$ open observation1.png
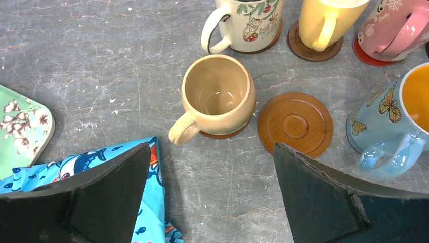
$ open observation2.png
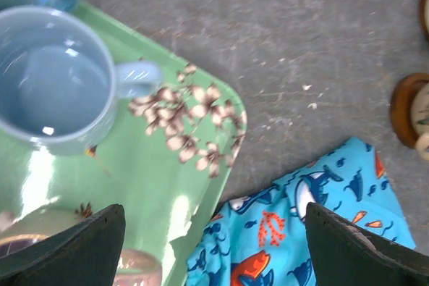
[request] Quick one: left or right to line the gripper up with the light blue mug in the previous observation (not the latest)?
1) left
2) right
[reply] 2)
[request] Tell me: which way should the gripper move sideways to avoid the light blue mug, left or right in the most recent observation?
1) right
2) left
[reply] 1)
